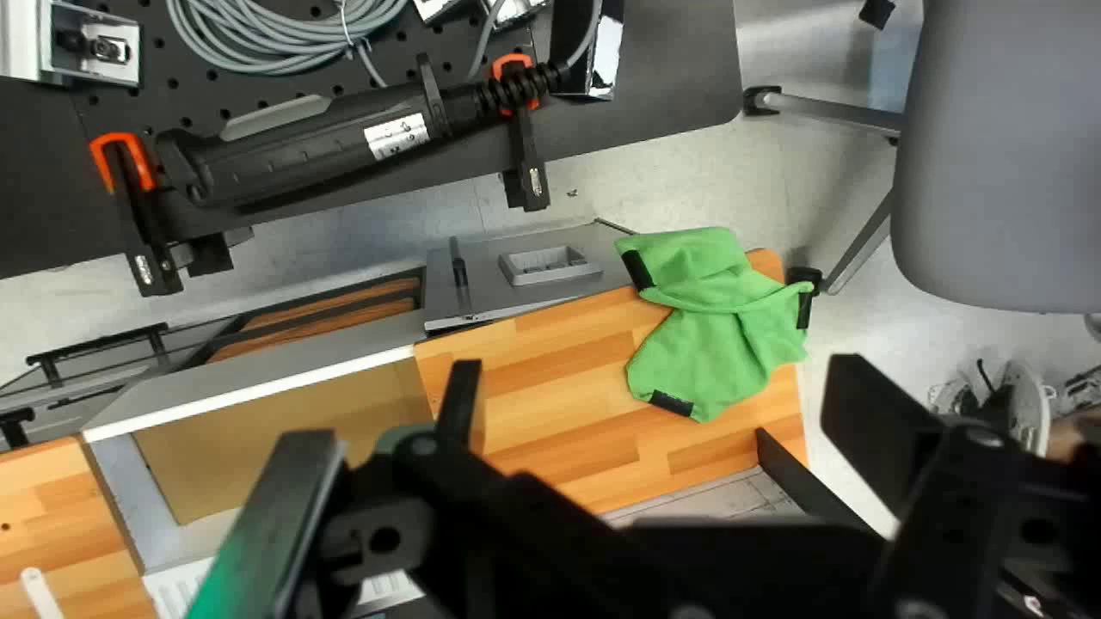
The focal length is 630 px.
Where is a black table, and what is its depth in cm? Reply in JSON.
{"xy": [654, 94], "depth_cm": 50.1}
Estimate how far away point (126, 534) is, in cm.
64.8
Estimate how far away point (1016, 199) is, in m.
0.727
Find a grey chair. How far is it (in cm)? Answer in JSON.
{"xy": [1005, 154], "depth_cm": 71.3}
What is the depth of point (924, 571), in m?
0.074
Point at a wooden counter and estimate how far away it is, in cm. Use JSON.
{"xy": [550, 388], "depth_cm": 66.9}
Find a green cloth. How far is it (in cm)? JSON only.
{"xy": [715, 336], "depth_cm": 66.9}
